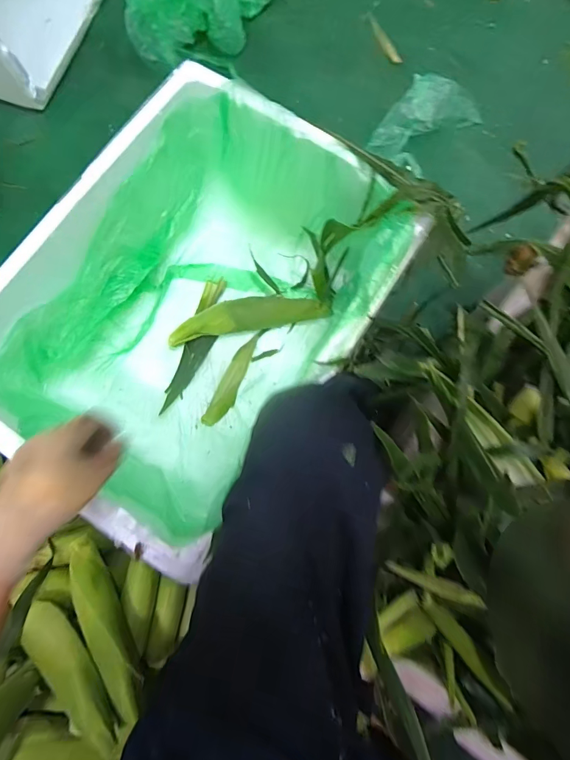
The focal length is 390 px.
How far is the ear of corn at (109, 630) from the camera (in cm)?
56.7
